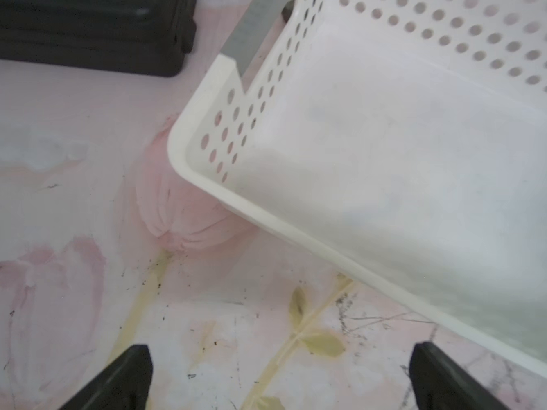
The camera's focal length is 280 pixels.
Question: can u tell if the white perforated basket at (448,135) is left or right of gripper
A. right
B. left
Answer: A. right

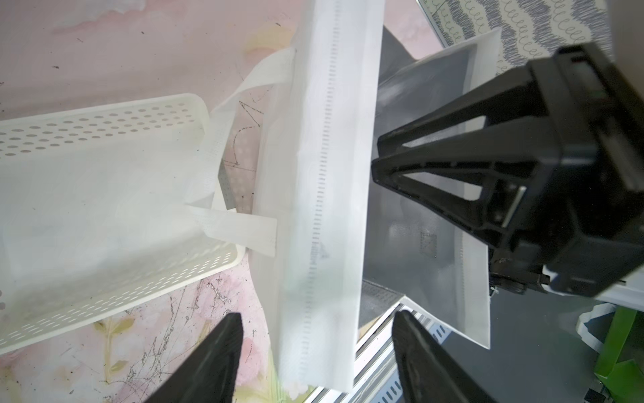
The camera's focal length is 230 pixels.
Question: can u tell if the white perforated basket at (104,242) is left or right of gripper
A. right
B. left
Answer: B. left

